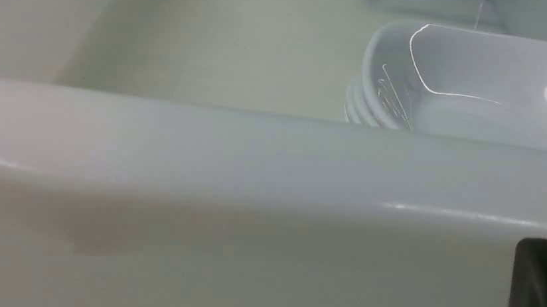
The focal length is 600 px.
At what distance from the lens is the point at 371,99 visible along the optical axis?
0.238 metres

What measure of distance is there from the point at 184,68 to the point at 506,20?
296 mm

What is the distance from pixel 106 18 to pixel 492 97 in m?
0.303

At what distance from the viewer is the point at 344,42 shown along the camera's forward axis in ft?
1.570

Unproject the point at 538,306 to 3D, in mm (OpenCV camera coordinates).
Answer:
(44, 25, 97)

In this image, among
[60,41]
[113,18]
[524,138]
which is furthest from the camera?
[113,18]

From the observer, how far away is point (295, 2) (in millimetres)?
528

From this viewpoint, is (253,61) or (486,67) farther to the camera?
(253,61)

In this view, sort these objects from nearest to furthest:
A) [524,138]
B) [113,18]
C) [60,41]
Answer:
[524,138]
[60,41]
[113,18]

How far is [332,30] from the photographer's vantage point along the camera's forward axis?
1.617 ft

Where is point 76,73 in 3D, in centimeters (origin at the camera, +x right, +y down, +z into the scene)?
(-12.7, -5.3, 40.3)

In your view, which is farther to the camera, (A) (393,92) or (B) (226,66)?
(B) (226,66)

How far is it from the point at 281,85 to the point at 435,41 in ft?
0.502

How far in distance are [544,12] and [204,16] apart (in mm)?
270

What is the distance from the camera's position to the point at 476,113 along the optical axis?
27.5cm

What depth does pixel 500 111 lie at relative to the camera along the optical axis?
27.7 centimetres

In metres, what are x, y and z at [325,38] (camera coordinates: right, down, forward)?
(0.042, -0.094, 0.481)

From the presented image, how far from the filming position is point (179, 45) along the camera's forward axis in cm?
44.7

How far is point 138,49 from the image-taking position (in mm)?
435

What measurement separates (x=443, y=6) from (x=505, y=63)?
0.962 ft

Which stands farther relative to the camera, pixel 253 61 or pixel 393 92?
pixel 253 61

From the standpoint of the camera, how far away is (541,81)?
279mm

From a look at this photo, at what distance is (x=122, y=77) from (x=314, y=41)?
15.4cm
